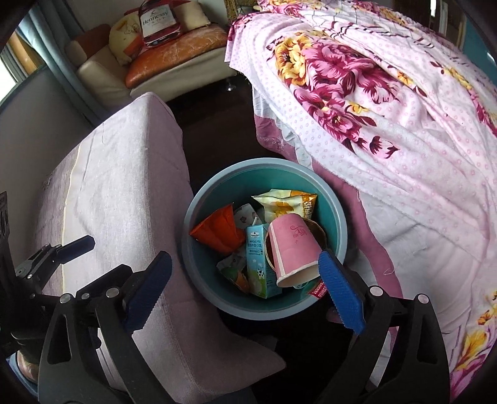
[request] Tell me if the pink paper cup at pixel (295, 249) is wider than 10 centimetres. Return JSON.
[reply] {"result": false}
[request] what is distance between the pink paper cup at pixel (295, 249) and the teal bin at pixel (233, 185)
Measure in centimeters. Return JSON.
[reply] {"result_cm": 15.3}
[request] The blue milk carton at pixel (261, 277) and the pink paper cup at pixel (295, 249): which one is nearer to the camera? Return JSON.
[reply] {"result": "pink paper cup"}
